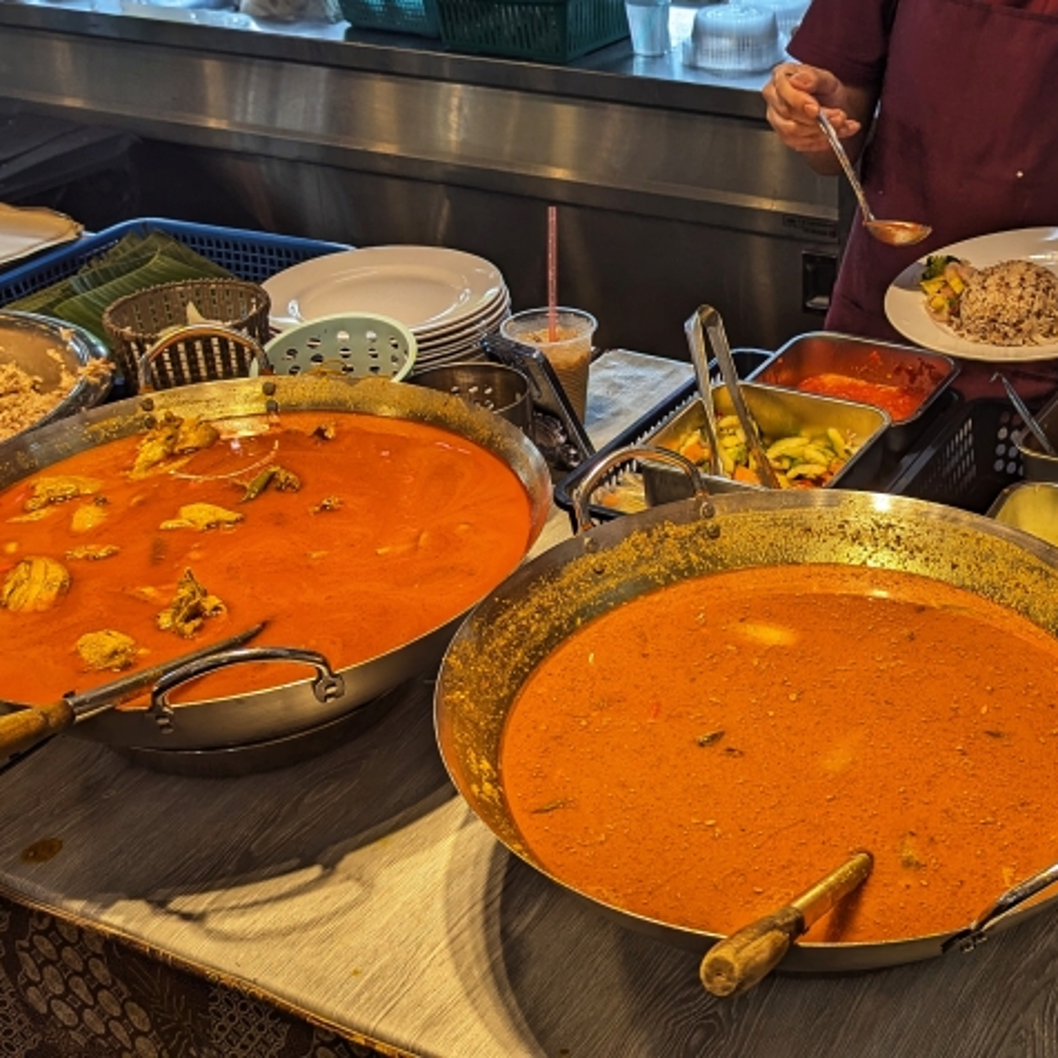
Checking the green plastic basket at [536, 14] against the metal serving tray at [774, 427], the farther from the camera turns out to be the green plastic basket.
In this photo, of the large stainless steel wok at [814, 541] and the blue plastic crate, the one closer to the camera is the large stainless steel wok.
